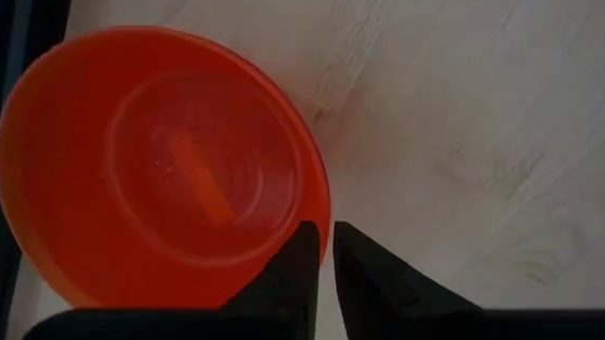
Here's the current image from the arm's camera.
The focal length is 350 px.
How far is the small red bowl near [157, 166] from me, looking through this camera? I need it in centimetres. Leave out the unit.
14.7
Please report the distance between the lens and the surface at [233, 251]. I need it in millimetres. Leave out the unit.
153
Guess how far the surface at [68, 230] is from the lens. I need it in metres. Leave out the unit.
0.134
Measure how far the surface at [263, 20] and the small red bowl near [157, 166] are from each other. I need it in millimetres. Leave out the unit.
76
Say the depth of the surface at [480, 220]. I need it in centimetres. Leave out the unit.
16.1
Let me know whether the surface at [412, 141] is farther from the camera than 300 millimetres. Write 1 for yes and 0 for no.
0
